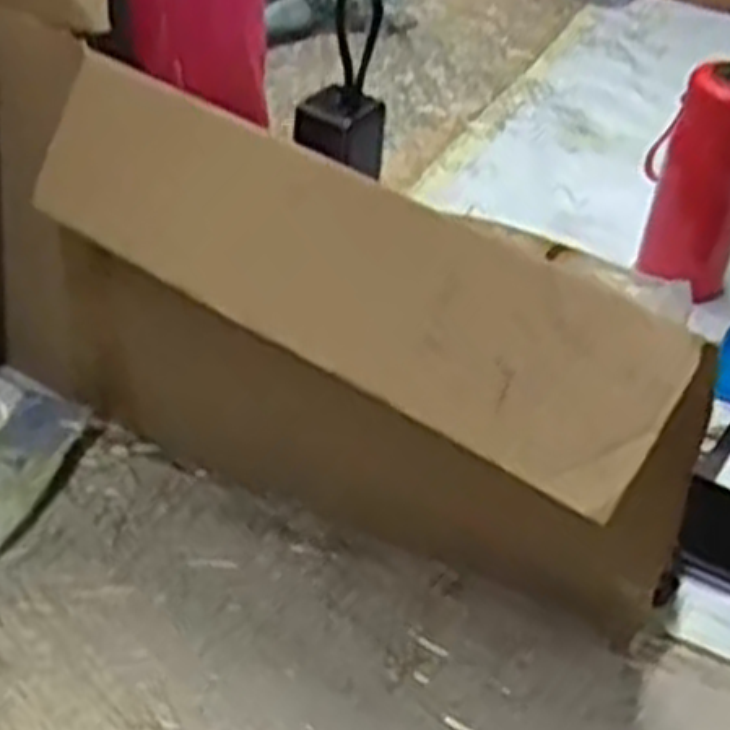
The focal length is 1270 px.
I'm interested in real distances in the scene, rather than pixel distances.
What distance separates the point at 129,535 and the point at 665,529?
0.323 metres

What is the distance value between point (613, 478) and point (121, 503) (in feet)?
1.229

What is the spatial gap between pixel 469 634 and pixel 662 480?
0.167 metres

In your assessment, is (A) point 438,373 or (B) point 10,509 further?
(B) point 10,509

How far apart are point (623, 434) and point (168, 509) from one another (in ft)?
1.171

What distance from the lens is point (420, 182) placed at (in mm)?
1158

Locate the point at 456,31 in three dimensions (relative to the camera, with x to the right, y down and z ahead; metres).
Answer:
(0.099, -0.362, 1.378)

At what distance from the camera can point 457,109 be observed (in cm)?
125.8

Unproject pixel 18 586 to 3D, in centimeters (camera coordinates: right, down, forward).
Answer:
(-19.7, 12.6, 73.5)

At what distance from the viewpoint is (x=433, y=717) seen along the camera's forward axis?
68.4cm

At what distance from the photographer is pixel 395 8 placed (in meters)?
1.396

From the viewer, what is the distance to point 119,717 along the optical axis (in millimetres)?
673

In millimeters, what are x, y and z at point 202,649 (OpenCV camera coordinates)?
(-90, 158, 712)

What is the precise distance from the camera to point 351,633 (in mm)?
724

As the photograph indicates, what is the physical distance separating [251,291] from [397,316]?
0.262ft

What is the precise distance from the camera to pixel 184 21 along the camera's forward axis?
2.573 ft

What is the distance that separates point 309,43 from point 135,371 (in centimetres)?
62.8

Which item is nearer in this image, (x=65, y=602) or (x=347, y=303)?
(x=347, y=303)

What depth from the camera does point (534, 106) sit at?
1.282 meters

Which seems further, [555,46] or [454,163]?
[555,46]

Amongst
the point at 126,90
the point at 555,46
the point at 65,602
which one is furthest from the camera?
the point at 555,46

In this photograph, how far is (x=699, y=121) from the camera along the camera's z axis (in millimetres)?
972

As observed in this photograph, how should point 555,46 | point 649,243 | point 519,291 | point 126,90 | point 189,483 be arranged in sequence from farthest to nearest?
point 555,46, point 649,243, point 189,483, point 126,90, point 519,291
